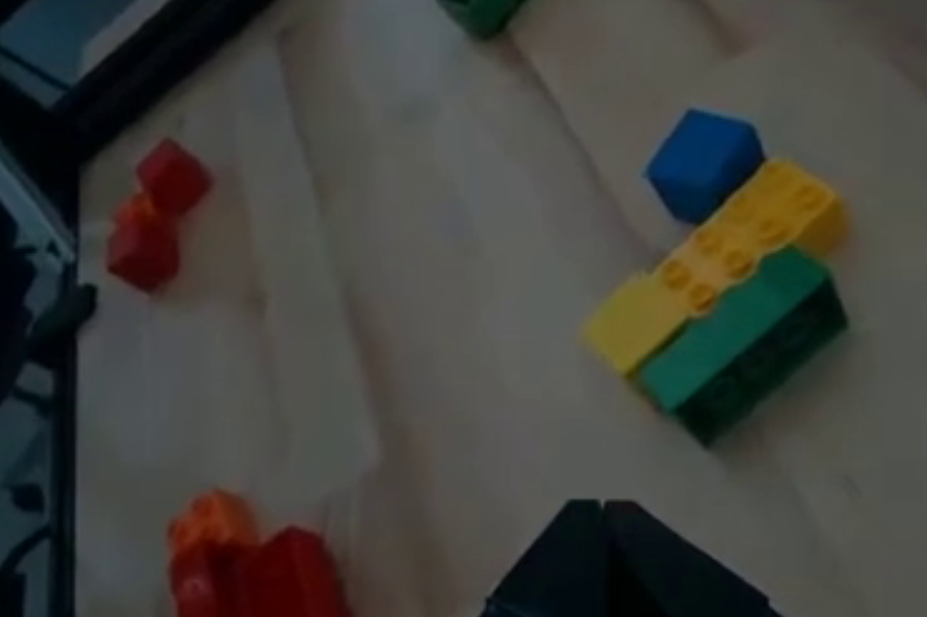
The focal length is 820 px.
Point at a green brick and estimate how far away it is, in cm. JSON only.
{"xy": [740, 349], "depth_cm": 25.0}
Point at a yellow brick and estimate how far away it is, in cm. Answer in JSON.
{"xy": [640, 317], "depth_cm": 27.5}
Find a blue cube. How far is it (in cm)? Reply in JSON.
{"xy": [707, 161], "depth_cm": 28.9}
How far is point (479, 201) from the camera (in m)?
0.385
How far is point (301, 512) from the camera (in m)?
0.357
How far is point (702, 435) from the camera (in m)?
0.272
